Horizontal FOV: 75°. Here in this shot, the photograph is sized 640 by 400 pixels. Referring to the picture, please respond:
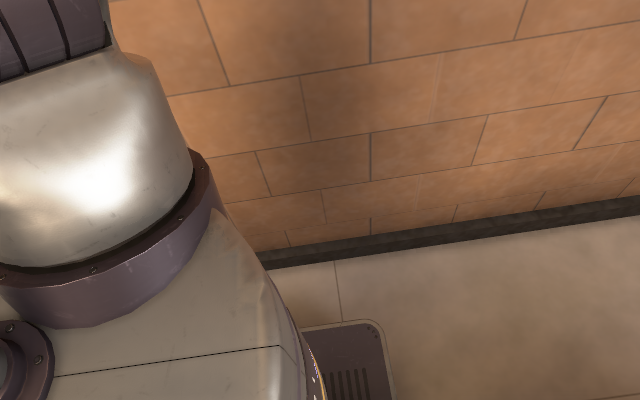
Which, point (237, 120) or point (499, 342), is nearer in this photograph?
point (237, 120)

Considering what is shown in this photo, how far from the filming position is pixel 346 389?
110.5 centimetres

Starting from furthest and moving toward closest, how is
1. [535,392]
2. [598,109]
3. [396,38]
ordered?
[535,392], [598,109], [396,38]

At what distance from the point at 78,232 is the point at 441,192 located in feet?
3.965

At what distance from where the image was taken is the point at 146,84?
0.289 metres

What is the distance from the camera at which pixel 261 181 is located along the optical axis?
1185 mm

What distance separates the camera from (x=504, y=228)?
1535mm

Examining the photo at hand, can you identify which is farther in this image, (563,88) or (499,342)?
(499,342)

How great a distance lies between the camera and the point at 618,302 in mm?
1415

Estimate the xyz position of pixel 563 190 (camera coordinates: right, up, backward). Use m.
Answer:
(0.832, 0.032, -1.428)

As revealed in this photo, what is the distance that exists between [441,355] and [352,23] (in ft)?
3.580

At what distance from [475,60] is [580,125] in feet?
1.477

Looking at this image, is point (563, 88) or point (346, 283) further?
point (346, 283)

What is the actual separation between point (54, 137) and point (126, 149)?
0.041 meters

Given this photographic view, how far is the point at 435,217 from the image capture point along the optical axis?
58.55 inches

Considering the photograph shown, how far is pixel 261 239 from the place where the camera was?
147.7 cm

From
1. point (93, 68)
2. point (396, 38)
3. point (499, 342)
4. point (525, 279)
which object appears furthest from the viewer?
point (525, 279)

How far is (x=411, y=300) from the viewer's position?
149.2 cm

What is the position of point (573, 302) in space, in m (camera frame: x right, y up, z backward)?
(0.868, -0.351, -1.430)

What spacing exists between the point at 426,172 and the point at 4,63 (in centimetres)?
111.9

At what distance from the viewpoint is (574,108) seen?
1.073m

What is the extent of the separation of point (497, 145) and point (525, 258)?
1.884 feet

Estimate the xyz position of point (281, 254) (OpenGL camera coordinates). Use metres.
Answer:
(-0.142, -0.201, -1.540)
